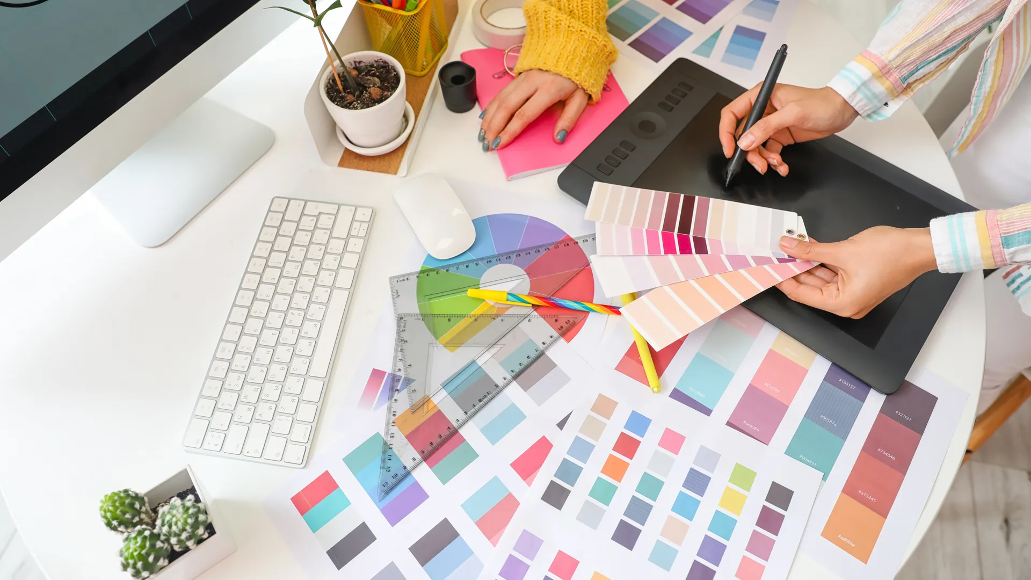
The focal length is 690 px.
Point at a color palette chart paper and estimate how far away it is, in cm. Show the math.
Position in the image: (820, 430)
Edge pixels: (616, 325), (922, 505)
Size in pixels = sqrt((922 - 616)**2 + (505 - 325)**2) = 355 px
True size ~ 27.7 cm
Distance from the camera = focal length * true size / size in pixels = 690 * 27.7 / 355 = 53.8 cm
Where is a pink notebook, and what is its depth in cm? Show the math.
Position in the image: (542, 129)
Edge pixels: (462, 59), (590, 142)
Size in pixels = sqrt((590 - 462)**2 + (142 - 59)**2) = 153 px
True size ~ 15.3 cm
Distance from the camera = focal length * true size / size in pixels = 690 * 15.3 / 153 = 69.0 cm
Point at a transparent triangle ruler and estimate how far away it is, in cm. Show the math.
Position in the image: (495, 276)
Edge pixels: (394, 314), (594, 250)
Size in pixels = sqrt((594 - 394)**2 + (314 - 250)**2) = 210 px
True size ~ 18.4 cm
Distance from the camera = focal length * true size / size in pixels = 690 * 18.4 / 210 = 60.5 cm
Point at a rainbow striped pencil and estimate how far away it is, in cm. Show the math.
Position in the image: (538, 302)
Edge pixels: (466, 292), (618, 311)
Size in pixels = sqrt((618 - 466)**2 + (311 - 292)**2) = 153 px
True size ~ 13.1 cm
Distance from the camera = focal length * true size / size in pixels = 690 * 13.1 / 153 = 59.1 cm
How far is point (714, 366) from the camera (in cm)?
56.4
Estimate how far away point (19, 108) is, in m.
0.460
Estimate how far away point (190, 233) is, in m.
0.645
